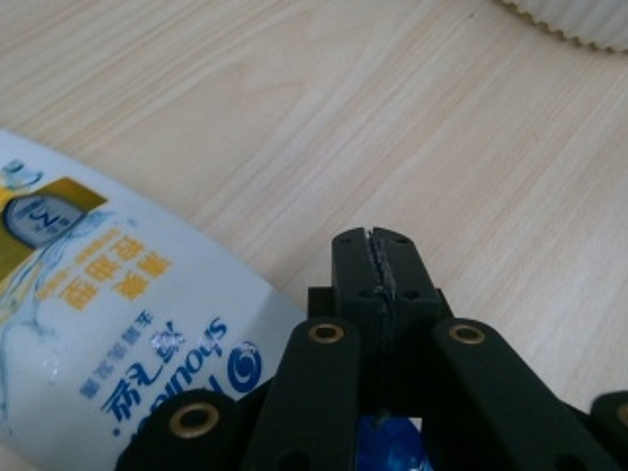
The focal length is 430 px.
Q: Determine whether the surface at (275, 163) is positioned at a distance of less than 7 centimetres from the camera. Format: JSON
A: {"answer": false}
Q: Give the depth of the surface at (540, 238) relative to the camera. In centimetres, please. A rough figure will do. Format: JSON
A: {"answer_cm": 14}
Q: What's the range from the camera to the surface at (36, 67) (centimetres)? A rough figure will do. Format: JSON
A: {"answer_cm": 15}
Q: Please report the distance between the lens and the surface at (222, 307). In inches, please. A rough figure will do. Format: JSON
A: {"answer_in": 5}
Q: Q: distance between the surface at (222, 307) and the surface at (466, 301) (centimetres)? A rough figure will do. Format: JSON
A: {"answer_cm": 7}
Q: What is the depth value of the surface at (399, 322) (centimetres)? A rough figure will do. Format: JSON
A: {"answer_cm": 8}
